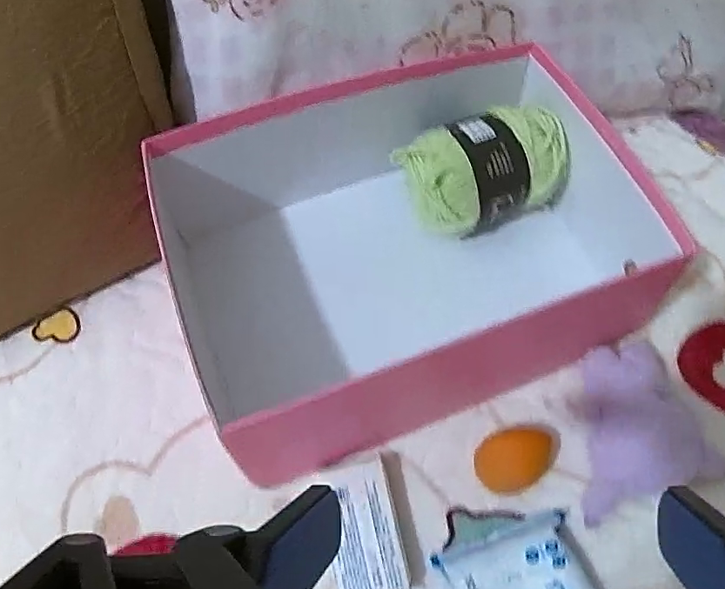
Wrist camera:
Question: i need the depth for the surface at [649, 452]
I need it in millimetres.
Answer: The depth is 348 millimetres.

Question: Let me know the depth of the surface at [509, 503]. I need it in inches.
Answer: Around 14.6 inches.

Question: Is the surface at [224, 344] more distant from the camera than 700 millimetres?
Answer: No

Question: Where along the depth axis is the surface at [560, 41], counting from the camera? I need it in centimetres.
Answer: 45.4 centimetres, roughly.

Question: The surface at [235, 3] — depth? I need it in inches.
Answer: Roughly 14.3 inches.

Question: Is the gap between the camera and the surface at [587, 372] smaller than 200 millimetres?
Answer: No

